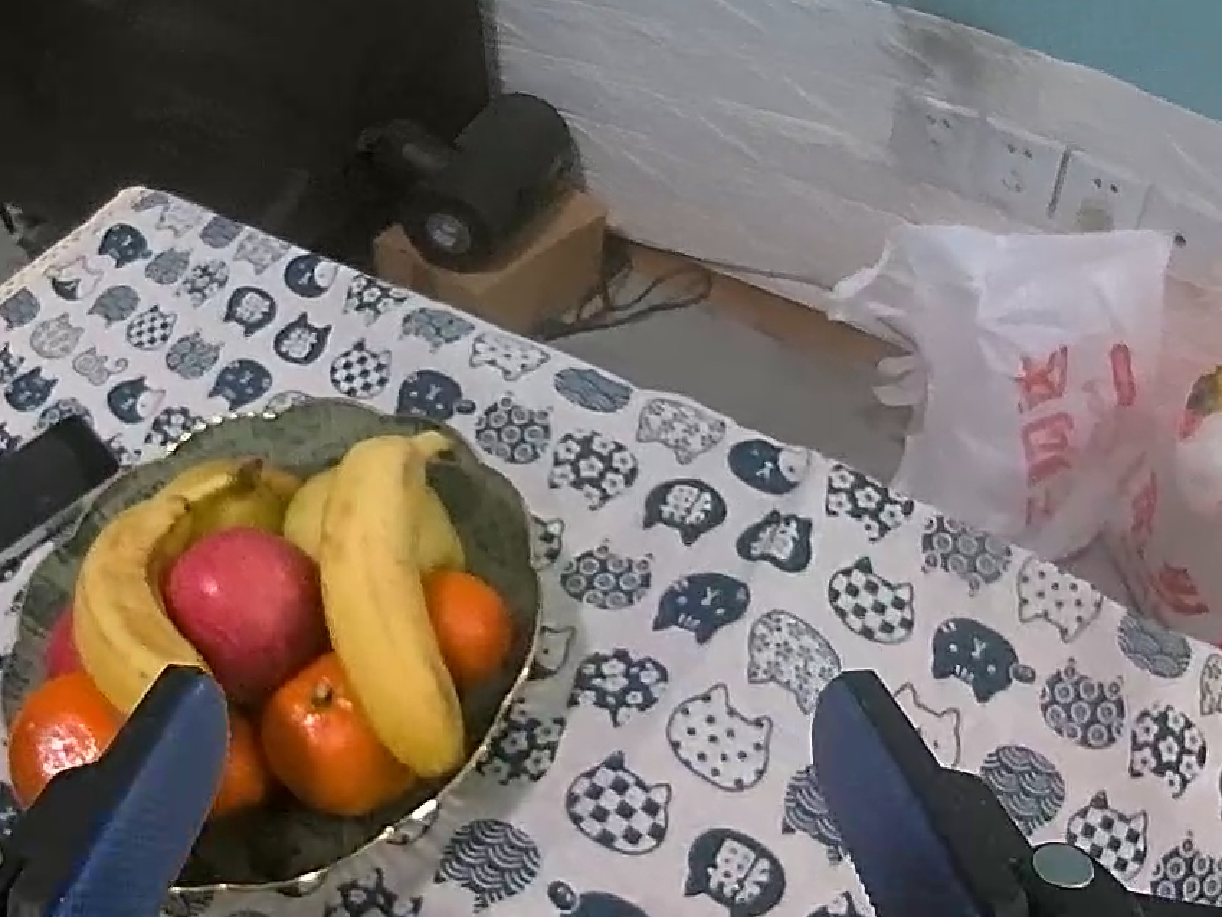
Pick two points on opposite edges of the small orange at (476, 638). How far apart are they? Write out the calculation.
Actual size ≈ 4.3 cm
Edges: (454, 569), (489, 676)
Size in the image = sqrt((489 - 454)^2 + (676 - 569)^2) = 113 px
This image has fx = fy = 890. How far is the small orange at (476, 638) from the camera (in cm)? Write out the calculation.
Depth = focal length * actual size / size in the image = 890 * 4.3 / 113 = 33.9 cm
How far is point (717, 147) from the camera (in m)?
0.919
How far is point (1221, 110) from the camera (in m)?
0.533
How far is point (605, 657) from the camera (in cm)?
35.6
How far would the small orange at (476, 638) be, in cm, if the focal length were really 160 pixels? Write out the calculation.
Depth = focal length * actual size / size in the image = 160 * 4.3 / 113 = 6.1 cm
